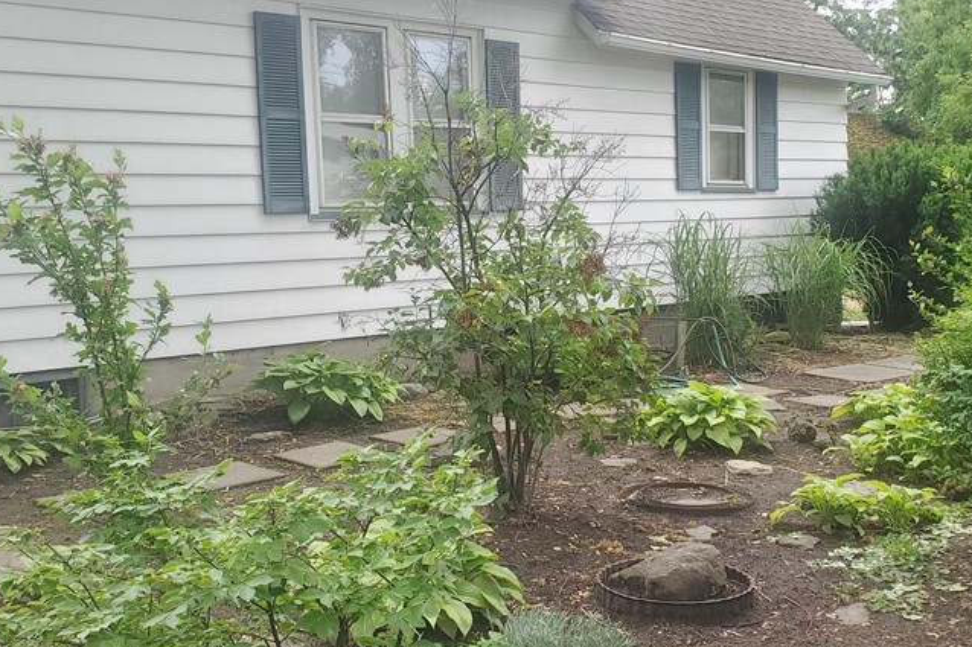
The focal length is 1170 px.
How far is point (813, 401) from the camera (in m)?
7.726
